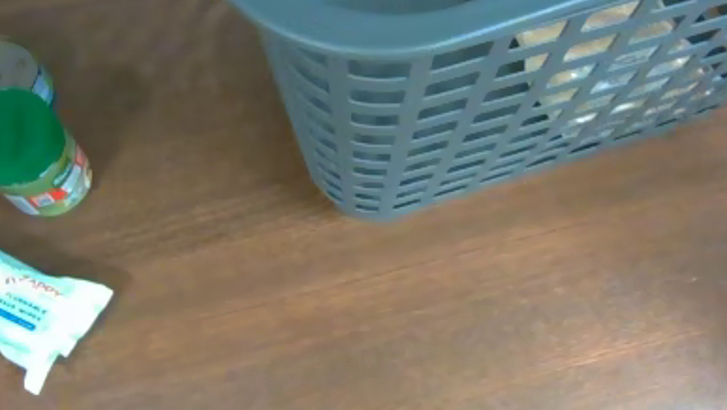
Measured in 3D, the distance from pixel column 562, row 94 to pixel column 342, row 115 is 5.5 in.
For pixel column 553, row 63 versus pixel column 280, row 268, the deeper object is pixel column 280, row 268.
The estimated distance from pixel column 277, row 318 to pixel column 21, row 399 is 7.4 in.
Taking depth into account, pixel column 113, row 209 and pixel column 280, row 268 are 5.7 in apart.
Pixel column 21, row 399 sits 16.4 in from the camera.
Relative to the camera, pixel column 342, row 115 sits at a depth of 11.7 in.
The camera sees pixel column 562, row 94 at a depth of 14.1 in.
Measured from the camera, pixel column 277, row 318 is 17.7 in away.
